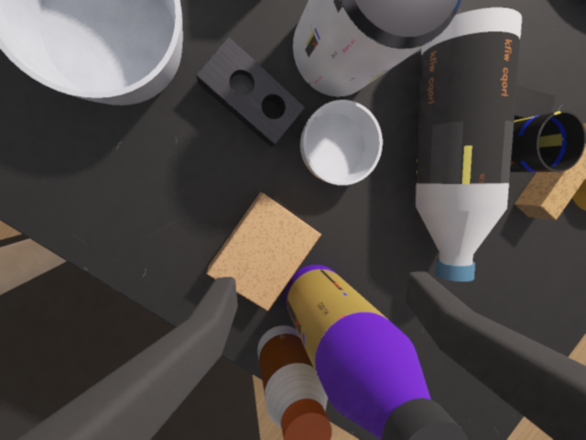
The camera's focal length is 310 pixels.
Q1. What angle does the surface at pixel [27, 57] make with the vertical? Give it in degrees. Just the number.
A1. 6

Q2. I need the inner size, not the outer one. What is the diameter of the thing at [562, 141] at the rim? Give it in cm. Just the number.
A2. 4.4

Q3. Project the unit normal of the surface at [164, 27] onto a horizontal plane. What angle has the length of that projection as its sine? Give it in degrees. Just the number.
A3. 0

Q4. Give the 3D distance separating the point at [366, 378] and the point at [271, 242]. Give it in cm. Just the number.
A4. 12.9

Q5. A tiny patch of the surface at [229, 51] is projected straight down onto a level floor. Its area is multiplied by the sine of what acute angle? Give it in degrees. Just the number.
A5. 90

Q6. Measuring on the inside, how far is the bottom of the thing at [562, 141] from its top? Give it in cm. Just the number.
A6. 5.5

